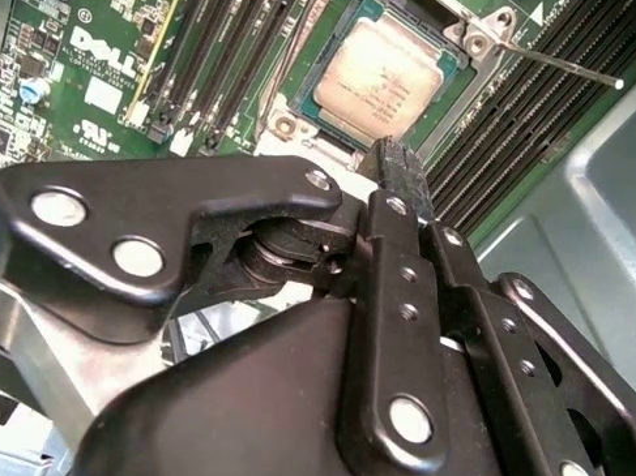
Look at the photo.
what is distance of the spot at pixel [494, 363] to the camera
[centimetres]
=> 8.6
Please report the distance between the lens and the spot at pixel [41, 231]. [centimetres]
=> 6.9
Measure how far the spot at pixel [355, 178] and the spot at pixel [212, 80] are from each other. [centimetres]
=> 10.6
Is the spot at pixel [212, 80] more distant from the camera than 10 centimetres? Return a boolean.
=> true
